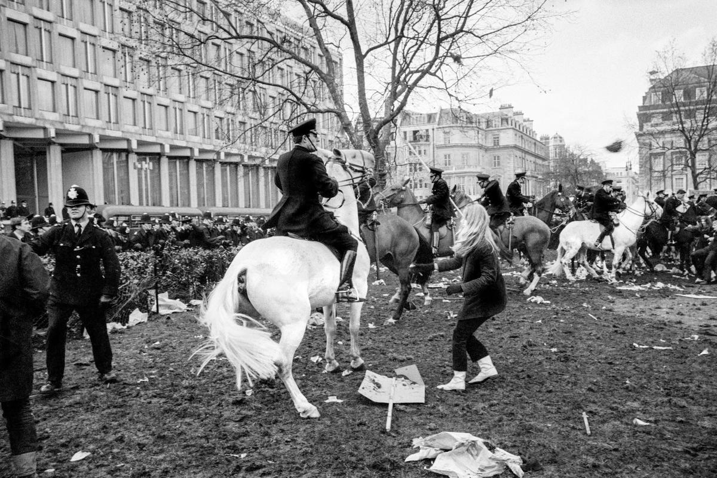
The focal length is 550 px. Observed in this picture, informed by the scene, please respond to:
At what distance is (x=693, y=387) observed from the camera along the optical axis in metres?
6.01

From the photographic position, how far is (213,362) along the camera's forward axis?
751cm

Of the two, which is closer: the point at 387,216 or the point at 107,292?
the point at 107,292

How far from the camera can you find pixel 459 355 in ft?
20.1

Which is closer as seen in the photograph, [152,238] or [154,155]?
[152,238]

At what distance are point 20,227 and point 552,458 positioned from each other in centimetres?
587

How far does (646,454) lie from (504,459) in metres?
1.17

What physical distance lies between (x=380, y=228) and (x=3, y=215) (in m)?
16.2

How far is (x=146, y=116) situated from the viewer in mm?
44531

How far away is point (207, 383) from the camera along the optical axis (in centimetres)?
658

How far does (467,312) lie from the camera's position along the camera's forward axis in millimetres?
6094

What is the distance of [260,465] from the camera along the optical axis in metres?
4.31

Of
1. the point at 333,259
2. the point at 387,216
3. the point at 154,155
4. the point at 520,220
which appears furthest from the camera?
the point at 154,155

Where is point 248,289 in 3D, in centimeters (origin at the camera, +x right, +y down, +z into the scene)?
(-102, 47, 519)

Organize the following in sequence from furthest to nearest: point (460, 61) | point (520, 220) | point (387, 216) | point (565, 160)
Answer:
point (565, 160) → point (460, 61) → point (520, 220) → point (387, 216)

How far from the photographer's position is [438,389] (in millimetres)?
6164

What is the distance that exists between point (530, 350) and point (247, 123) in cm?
4518

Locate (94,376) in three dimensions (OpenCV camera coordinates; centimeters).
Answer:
(-334, 173, 702)

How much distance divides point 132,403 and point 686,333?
8.12 metres

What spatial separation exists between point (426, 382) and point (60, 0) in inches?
1597

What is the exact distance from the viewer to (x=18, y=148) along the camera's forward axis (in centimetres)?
3512

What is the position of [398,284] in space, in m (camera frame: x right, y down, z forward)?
(1.13, 1.27, 15.57)

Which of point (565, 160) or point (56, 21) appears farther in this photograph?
point (565, 160)
